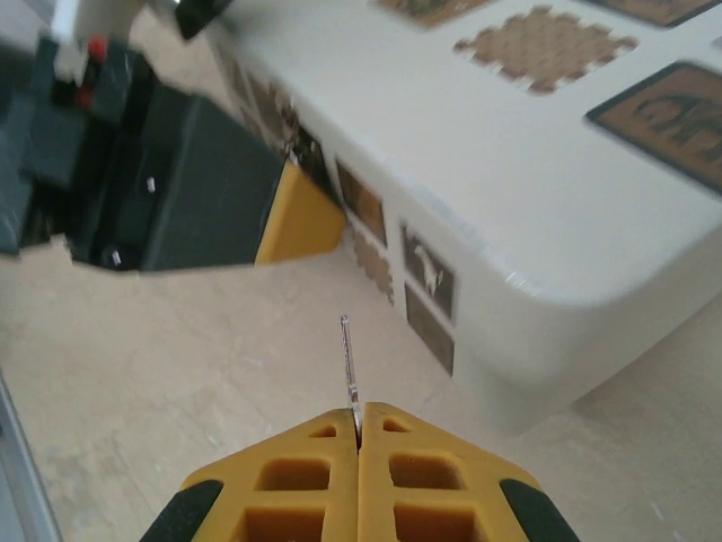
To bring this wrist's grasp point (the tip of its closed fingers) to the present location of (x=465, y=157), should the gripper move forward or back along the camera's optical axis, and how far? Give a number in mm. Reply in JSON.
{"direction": "forward", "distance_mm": 19}

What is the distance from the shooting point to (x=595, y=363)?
0.387ft

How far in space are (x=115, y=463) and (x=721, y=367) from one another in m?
0.305

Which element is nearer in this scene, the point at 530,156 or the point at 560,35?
the point at 530,156

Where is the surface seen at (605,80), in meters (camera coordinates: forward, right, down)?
(0.120, 0.067, -0.051)

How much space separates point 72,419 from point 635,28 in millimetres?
349

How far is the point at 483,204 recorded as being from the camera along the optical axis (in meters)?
0.103

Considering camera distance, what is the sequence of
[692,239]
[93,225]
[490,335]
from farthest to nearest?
[93,225] > [490,335] > [692,239]

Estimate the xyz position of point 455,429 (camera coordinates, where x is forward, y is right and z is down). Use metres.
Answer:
(0.199, 0.044, 0.072)

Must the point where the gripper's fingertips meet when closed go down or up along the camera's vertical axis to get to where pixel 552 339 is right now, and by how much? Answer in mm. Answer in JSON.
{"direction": "up", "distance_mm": 18}

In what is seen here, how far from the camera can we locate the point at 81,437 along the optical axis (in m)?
0.273

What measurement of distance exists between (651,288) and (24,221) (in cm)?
15.1

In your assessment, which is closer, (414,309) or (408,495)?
(408,495)

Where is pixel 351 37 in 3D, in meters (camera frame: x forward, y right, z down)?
(0.153, -0.002, -0.080)

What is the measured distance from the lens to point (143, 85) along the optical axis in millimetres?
129

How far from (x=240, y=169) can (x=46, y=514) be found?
252 millimetres

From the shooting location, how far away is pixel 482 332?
11.9 centimetres

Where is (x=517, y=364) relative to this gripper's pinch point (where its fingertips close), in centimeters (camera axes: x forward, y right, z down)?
(1.8, 3.9, -1.0)

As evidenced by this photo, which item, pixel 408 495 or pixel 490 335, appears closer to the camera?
pixel 408 495

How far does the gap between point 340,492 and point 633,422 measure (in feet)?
0.538

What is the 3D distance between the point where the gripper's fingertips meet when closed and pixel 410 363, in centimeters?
13.0

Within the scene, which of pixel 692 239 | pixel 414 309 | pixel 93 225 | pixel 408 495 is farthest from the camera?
pixel 414 309

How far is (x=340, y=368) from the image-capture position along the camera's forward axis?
0.762 ft

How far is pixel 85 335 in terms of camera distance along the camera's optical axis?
31.3 cm

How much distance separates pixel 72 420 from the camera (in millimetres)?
282

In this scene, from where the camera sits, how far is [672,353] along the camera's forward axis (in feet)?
0.598

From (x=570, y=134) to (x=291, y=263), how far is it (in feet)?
0.634
